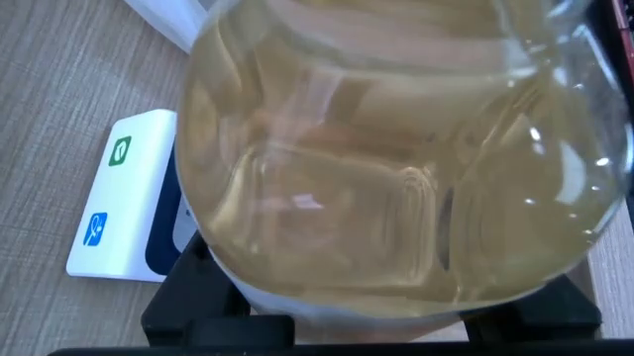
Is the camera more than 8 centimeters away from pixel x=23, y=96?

yes

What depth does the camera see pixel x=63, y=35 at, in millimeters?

181 millimeters

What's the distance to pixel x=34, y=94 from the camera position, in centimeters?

16.9 centimeters

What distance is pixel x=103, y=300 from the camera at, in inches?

7.4 inches

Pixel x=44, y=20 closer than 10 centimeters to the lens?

no

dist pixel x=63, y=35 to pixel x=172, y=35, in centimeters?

6.9 centimeters

